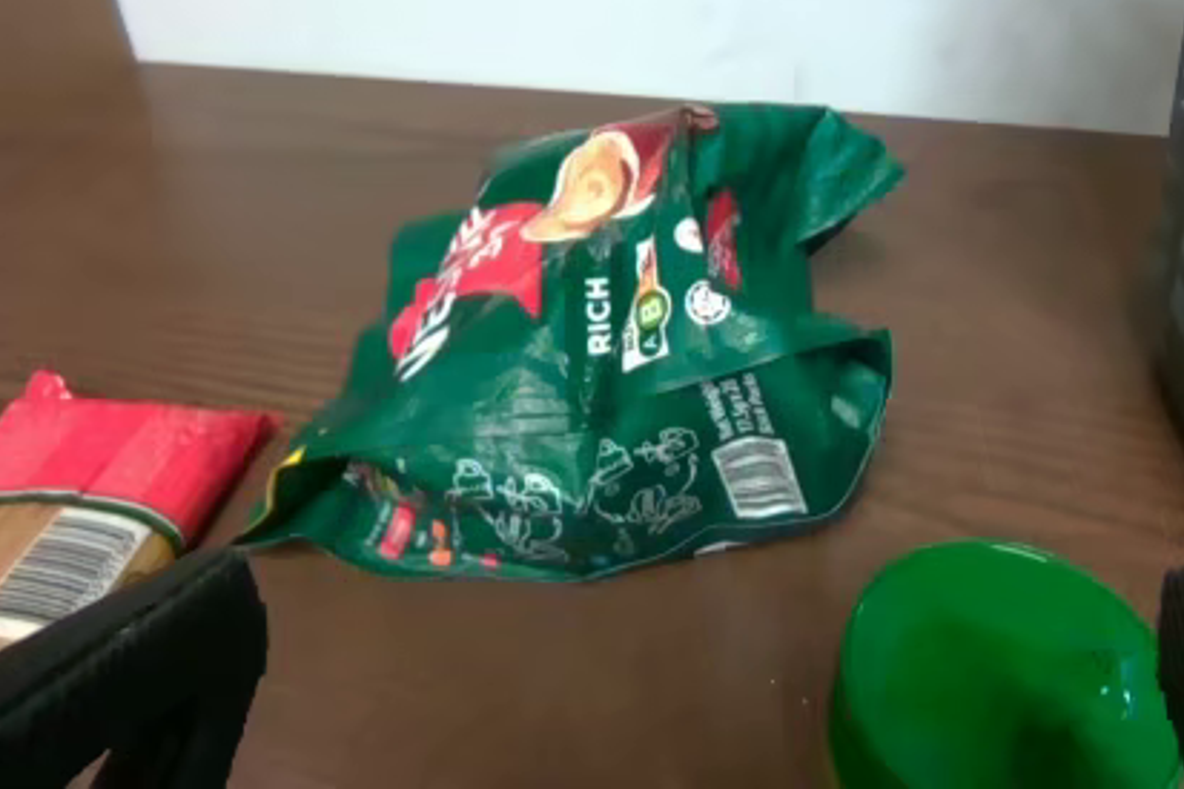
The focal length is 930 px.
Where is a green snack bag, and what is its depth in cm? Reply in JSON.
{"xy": [603, 414], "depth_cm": 27.2}
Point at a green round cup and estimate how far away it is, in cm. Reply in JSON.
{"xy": [999, 690], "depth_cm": 18.1}
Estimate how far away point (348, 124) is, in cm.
60.3
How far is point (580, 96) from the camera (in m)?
0.64
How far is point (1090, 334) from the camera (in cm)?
41.4
